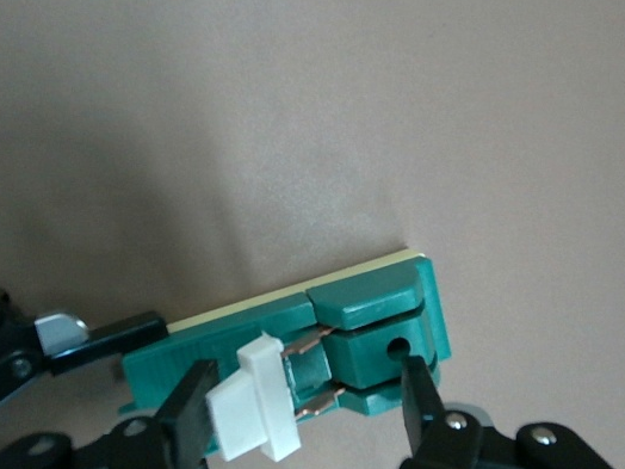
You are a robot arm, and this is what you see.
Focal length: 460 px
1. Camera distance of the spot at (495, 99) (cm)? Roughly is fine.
Approximately 21 cm.
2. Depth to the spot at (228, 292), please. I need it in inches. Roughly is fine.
Approximately 8 in.
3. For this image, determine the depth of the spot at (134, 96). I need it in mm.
Approximately 178 mm.
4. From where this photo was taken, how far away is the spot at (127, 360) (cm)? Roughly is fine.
Approximately 16 cm.
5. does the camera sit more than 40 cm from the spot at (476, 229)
No.
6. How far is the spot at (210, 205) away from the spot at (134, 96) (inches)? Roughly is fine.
Approximately 2 in.
